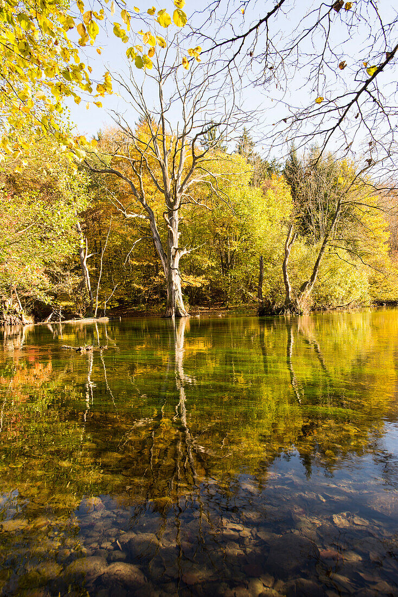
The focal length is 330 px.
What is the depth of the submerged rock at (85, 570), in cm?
130.4
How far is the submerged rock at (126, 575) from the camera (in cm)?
126.4
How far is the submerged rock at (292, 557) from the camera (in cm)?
133.5
